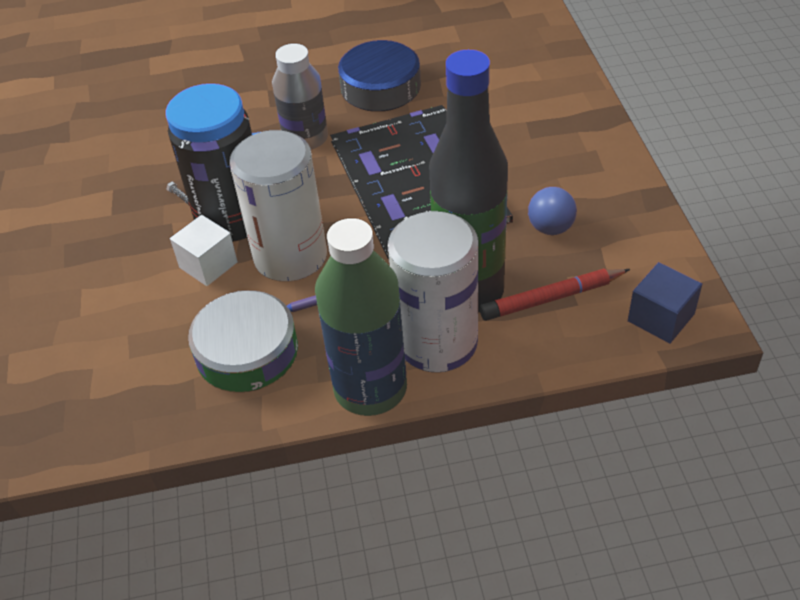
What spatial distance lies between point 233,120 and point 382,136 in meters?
0.204

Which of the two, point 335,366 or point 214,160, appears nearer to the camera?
point 335,366

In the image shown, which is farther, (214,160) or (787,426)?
(787,426)

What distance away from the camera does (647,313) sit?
788mm

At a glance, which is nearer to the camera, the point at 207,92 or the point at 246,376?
the point at 246,376

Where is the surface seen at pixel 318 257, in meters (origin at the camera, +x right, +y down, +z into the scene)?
(-0.071, -0.037, 0.859)

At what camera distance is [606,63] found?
2311 millimetres

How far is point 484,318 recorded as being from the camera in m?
0.815

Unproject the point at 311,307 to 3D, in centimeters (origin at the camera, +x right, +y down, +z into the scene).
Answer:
(-7.6, 0.6, 84.3)

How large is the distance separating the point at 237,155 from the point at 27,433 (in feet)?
0.905

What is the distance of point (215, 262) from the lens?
0.861 m

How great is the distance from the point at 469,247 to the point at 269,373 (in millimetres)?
193

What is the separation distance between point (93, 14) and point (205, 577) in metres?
0.839

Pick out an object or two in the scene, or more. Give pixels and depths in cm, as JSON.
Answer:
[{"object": "ball", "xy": [552, 211], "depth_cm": 85.3}, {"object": "bottle", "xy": [473, 168], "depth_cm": 71.6}]

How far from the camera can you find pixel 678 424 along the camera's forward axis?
1638 mm

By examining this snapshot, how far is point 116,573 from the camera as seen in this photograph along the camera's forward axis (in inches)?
59.79

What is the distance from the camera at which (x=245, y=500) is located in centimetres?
159.1

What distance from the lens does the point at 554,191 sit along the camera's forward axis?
85.9 cm
